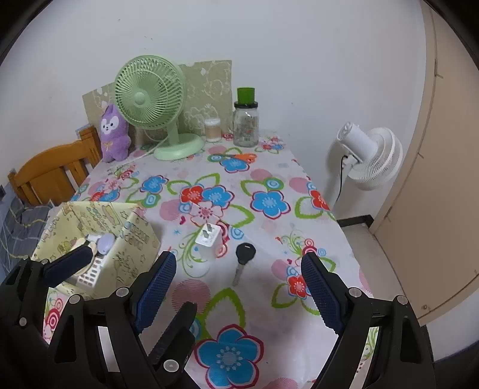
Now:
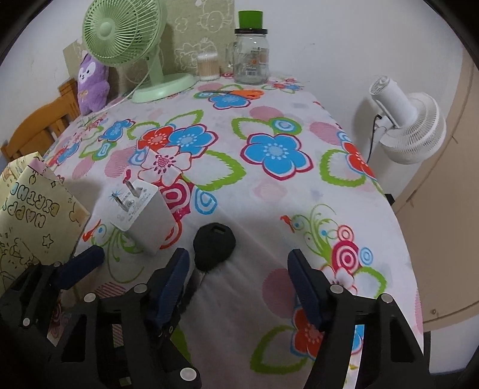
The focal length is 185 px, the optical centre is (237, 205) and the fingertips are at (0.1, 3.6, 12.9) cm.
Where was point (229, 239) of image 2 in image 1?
[253, 250]
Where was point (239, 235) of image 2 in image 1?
[256, 247]
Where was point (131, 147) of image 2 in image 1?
[175, 200]
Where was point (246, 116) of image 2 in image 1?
[249, 178]
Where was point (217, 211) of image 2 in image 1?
[244, 237]
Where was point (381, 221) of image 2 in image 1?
[332, 235]
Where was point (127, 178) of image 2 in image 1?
[183, 221]
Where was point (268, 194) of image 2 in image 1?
[268, 227]
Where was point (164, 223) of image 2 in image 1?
[217, 245]
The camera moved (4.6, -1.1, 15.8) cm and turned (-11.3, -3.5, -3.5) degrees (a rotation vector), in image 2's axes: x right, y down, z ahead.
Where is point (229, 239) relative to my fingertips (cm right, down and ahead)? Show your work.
In image 1: (253, 250)
Lens distortion: small
Without the rotation = (253, 250) rotated by (11.3, 3.5, 3.5) degrees = (262, 214)
Shift in x = 262 - 229 = 33 px
Pixels from centre = 262 - 237 = 25 px
Depth = (focal length * move right - pixels from centre * move ahead) / shift = (185 * 4.6 - 25 * 15.8) / 33 = (851 - 395) / 33 = 456 / 33 = 13.8 cm
Right of the camera = (x - centre x) * depth / focal length = (229 - 237) * 13.8 / 185 = -0.6 cm
Down from the camera = (y - centre y) * depth / focal length = (239 - 205) * 13.8 / 185 = 2.5 cm
From the fingertips = (right, down, depth) - fingertips = (-0.6, 2.5, 13.8) - (0.1, 3.6, 12.9) = (-0.7, -1.1, 0.9) cm
Would the fingertips close on that exact spot? maybe
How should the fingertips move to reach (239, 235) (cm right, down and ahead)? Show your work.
In image 1: (256, 247)
Lens distortion: too large to triangulate
Estimated depth: about 14.4 cm
Right of the camera = (x - centre x) * depth / focal length = (239 - 237) * 14.4 / 185 = 0.2 cm
Down from the camera = (y - centre y) * depth / focal length = (235 - 205) * 14.4 / 185 = 2.3 cm
From the fingertips = (right, down, depth) - fingertips = (0.2, 2.3, 14.4) - (0.1, 3.6, 12.9) = (0.1, -1.3, 1.5) cm
Would the fingertips close on that exact spot? no
